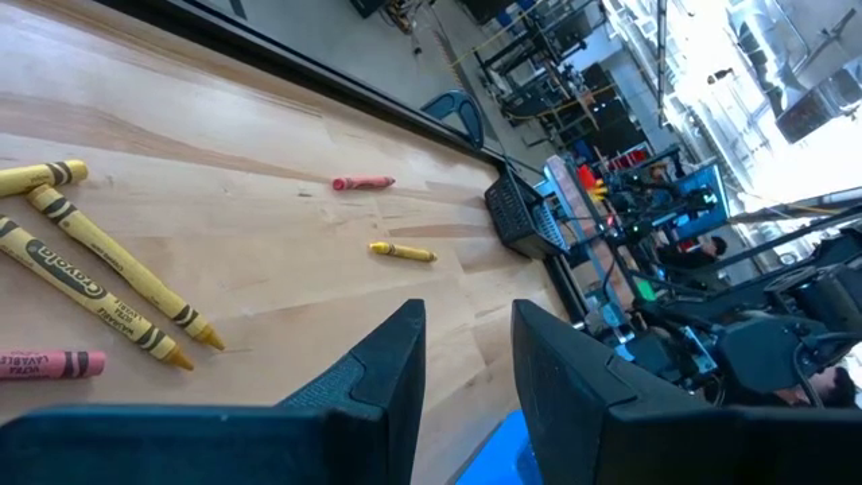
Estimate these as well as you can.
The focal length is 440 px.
(1) Which way — left or right — should the gripper slide to avoid the pink crayon at x=24, y=364?
A) left
B) right
Solution: B) right
(2) Which way should the gripper move sideways to line up with the yellow crayon at x=46, y=200, left or right?
A) right
B) left
Solution: B) left
(3) When the pink crayon at x=24, y=364 is moved to the yellow crayon at x=46, y=200, is the motion up or down in the image?
A) up
B) down
Solution: A) up
(4) Would the fingertips undershoot the yellow crayon at x=46, y=200 if the gripper advanced 10cm?
A) No
B) Yes
Solution: A) No
